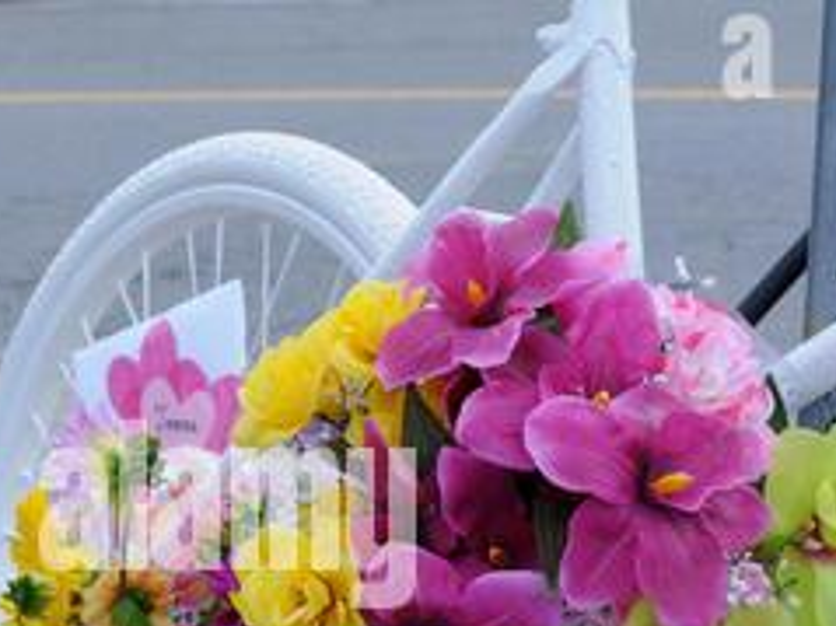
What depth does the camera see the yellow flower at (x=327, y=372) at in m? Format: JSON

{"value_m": 1.40}

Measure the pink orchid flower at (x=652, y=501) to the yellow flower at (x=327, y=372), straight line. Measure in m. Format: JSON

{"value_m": 0.19}

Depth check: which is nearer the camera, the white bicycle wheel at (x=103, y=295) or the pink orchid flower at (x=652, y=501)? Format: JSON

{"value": "pink orchid flower"}

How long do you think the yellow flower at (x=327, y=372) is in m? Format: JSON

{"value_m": 0.11}

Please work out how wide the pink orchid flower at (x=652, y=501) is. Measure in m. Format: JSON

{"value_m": 0.11}

